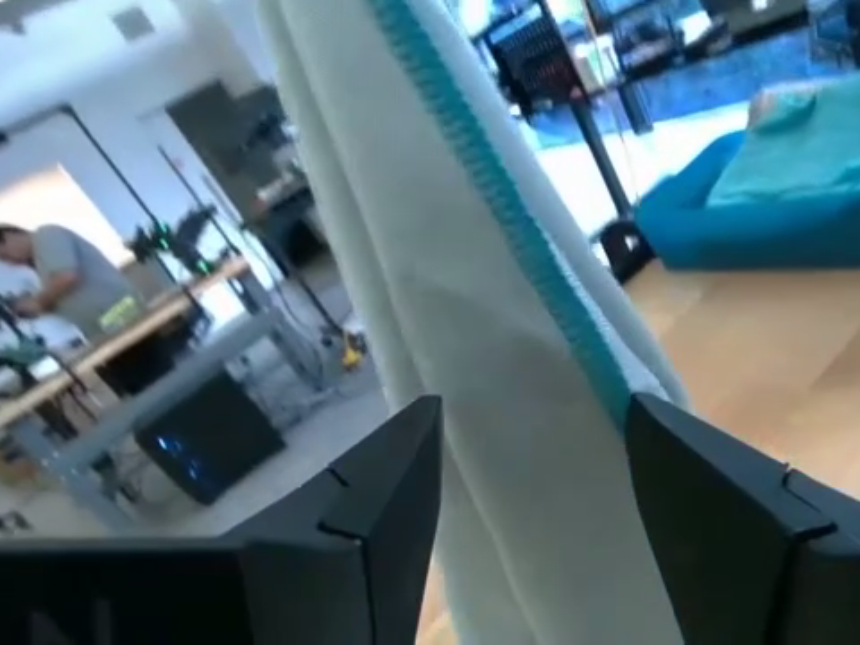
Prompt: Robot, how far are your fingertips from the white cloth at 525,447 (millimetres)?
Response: 7 mm

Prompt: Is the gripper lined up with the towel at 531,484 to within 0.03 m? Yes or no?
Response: Yes

